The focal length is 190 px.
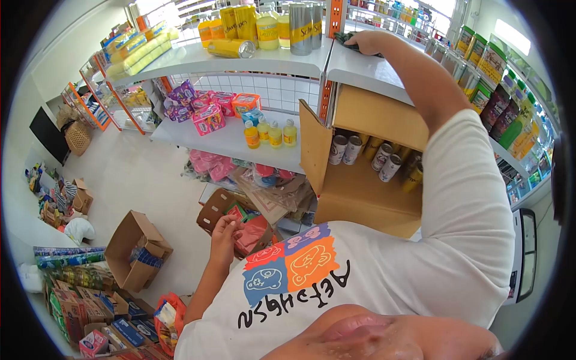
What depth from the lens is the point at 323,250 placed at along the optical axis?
0.24 m

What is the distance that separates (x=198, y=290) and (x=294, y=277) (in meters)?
0.28

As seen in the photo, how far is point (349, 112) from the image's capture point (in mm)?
343

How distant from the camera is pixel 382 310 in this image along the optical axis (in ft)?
0.39

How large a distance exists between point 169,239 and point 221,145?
4.213 feet

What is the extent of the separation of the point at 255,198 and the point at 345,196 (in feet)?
1.53

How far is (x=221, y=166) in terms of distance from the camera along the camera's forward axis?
3.470ft

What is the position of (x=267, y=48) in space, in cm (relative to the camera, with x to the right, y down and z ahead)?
(-4.5, -32.8, 38.0)

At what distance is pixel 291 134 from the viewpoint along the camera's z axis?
66.2cm

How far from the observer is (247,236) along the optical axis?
3.365ft

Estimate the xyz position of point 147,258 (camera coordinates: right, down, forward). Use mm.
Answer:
(-1026, 593, 984)

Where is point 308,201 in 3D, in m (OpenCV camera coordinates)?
(0.125, 0.119, 0.963)

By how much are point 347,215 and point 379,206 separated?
0.487ft

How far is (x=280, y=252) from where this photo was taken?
297 millimetres

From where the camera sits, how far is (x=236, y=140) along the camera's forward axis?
788 mm

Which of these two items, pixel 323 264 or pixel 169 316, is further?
pixel 169 316

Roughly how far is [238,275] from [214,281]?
14.6 cm

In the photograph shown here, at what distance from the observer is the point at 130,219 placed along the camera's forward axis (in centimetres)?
113.8

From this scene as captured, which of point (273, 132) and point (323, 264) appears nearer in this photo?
point (323, 264)

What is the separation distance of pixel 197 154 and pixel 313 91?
0.74 m
